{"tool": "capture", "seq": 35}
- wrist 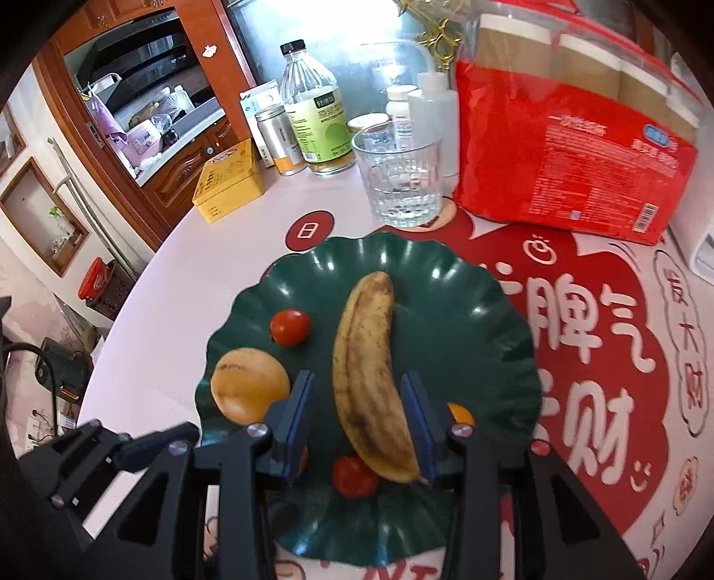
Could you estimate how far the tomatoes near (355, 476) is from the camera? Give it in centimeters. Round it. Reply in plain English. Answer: 13 centimeters or so.
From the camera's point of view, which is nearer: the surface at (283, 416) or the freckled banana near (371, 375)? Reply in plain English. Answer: The surface at (283, 416), by the look of it.
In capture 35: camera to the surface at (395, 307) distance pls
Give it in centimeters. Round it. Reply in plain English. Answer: 20 centimeters.
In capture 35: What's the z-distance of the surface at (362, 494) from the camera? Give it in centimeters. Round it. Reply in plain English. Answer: Approximately 13 centimeters.
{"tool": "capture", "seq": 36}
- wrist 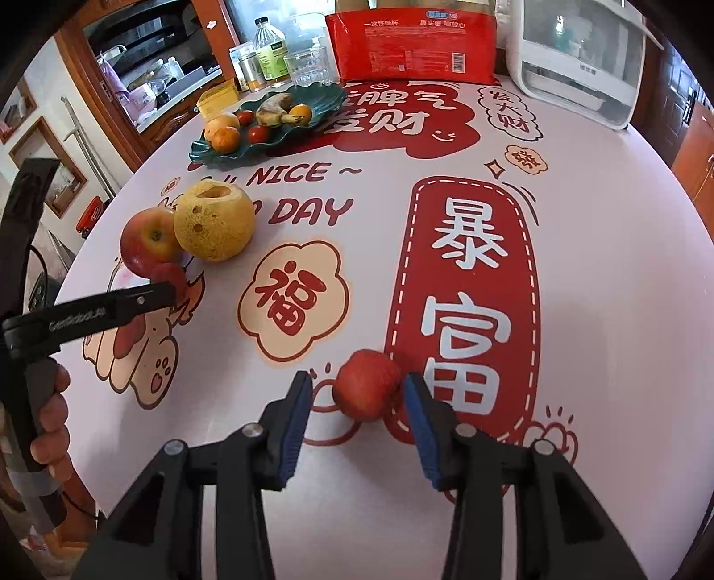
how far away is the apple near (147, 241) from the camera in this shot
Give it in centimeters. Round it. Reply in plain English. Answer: Roughly 17 centimeters from the viewpoint.
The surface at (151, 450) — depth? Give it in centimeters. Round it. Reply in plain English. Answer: Estimated at 14 centimeters.
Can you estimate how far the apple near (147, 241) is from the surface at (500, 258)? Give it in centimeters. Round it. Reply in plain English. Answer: Straight line: 27 centimeters.
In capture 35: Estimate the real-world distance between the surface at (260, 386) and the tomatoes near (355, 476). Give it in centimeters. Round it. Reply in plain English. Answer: My estimate is 8 centimeters.
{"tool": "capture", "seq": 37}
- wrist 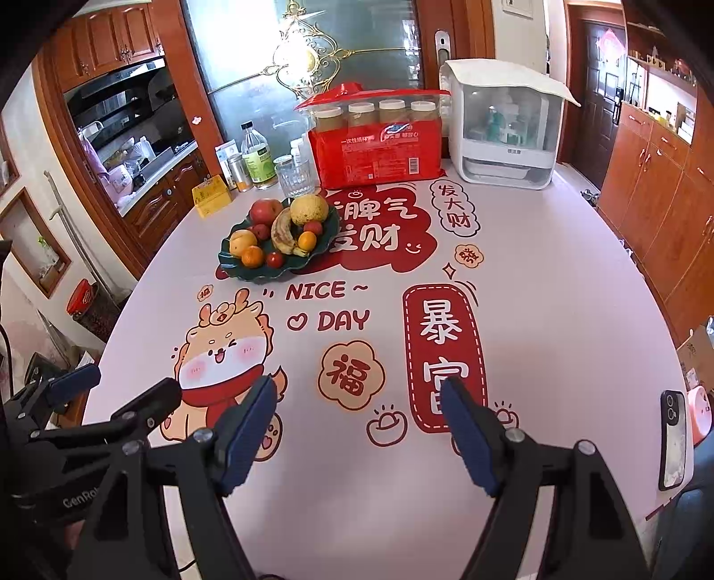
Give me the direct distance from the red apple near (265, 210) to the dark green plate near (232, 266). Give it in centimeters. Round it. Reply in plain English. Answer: The distance is about 13 centimeters.
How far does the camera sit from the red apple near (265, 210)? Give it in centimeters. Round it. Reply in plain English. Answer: I'd estimate 49 centimeters.
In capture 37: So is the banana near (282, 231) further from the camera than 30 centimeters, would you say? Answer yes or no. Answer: yes
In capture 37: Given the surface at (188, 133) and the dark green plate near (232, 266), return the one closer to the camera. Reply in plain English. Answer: The dark green plate near (232, 266) is closer to the camera.
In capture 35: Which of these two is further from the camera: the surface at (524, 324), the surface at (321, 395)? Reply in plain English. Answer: The surface at (321, 395) is the farther one.
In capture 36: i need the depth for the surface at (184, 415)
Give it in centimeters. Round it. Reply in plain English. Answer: Somewhere near 15 centimeters.
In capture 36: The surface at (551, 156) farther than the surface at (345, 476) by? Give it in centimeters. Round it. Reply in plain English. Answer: About 9 centimeters.
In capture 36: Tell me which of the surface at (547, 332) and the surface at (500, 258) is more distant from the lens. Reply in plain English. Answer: The surface at (500, 258) is the more distant one.
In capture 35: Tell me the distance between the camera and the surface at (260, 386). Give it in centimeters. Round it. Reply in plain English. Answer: Depth: 15 centimeters.
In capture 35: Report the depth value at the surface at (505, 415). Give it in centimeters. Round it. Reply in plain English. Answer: It's about 13 centimeters away.
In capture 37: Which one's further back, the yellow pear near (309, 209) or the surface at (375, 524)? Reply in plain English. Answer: That's the yellow pear near (309, 209).
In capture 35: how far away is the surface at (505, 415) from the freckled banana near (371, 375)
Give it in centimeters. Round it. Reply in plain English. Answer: My estimate is 8 centimeters.
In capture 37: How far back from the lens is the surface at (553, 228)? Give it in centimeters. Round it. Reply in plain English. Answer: The depth is 43 centimeters.
